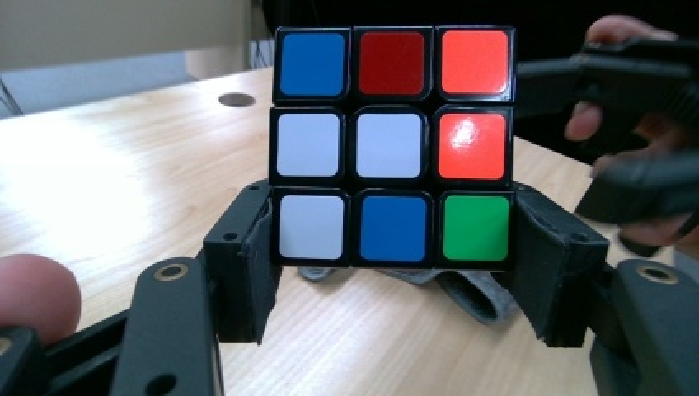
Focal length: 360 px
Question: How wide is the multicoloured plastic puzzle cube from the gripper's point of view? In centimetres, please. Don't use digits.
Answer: Six centimetres

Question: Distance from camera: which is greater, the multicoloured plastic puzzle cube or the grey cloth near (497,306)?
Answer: The grey cloth

